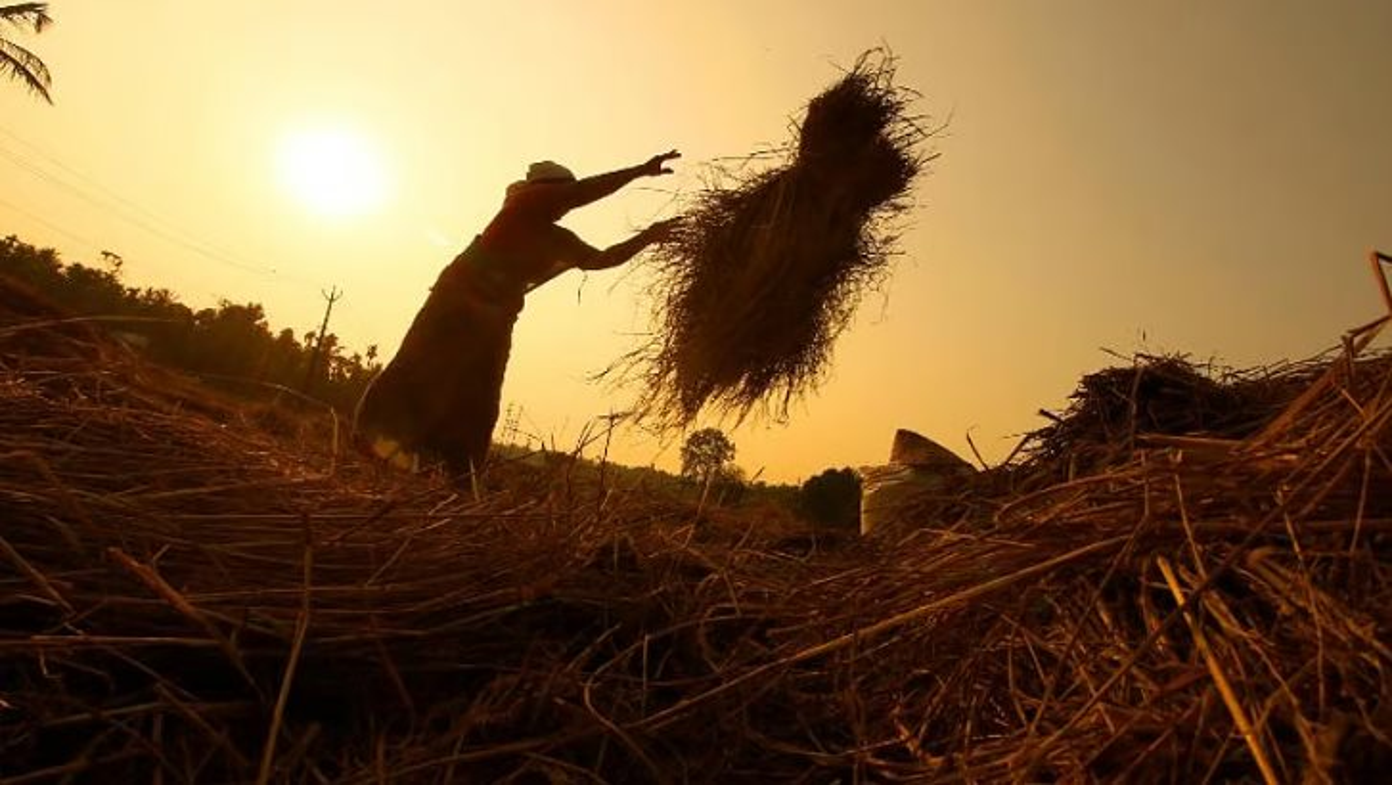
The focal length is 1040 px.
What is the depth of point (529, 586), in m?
2.027
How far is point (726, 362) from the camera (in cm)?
414.9
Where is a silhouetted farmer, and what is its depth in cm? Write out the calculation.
Location: (483, 320)
Edges: (383, 454), (671, 152)
Size in pixels = √((671 - 383)² + (454 - 152)²) = 417 px
True size ≈ 187.0 cm
Depth = focal length × true size / size in pixels = 1040 × 187.0 / 417 = 466.4 cm
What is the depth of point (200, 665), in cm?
178.2
